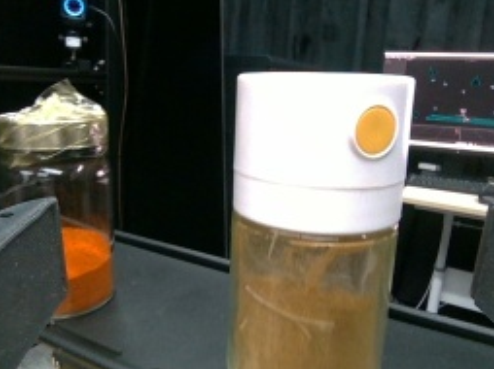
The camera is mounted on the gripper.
width (the lid seen at <321, 121>) - 2.1 inches
the lid seen at <321, 121> distance from lens - 4.7 inches
